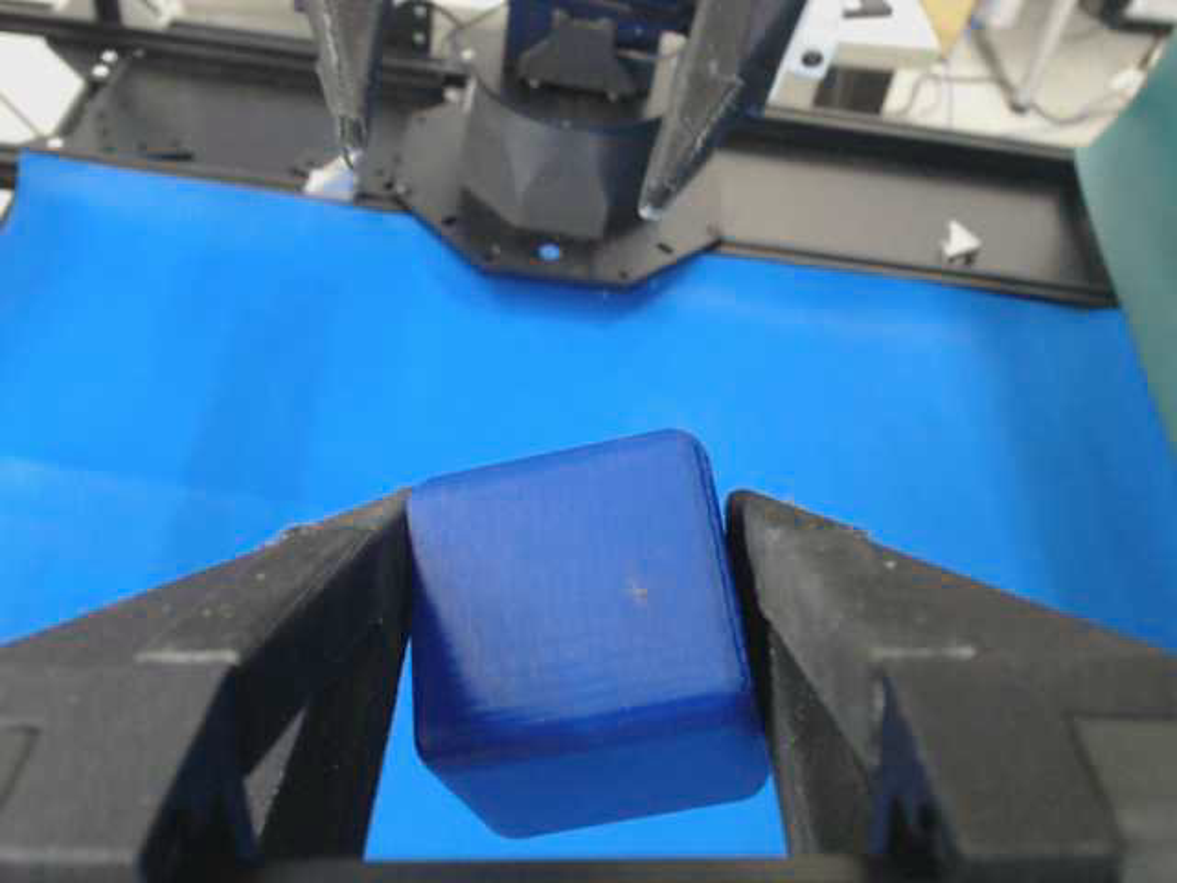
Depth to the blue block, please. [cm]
The z-distance from the camera to the blue block is 13.0 cm.
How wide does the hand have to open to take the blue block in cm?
The physical width of the blue block comes out to 3.6 cm.
